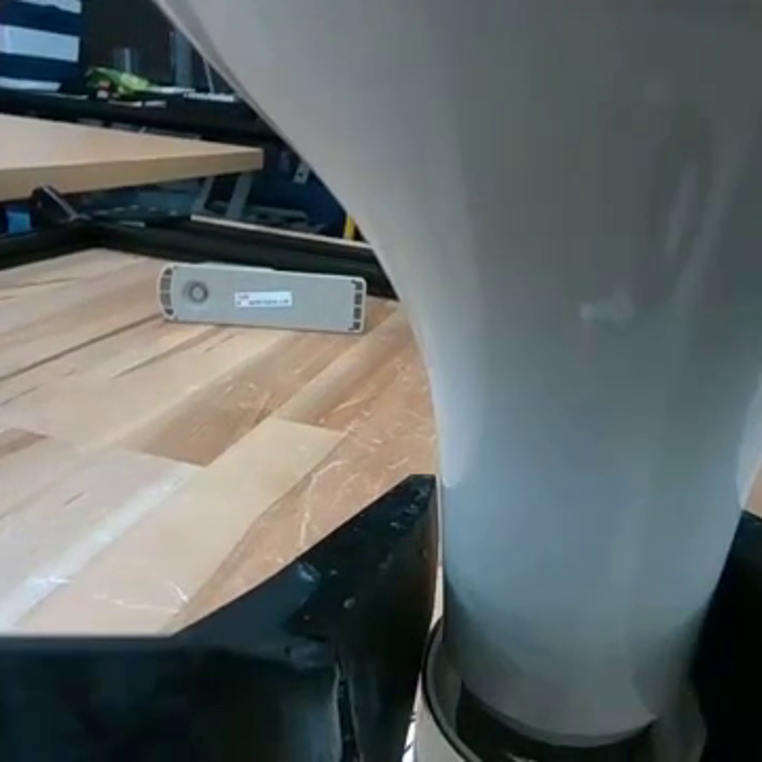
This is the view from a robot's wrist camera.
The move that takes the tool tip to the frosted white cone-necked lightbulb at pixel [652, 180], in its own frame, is 0 centimeters right, 5 centimeters up and 4 centimeters back.
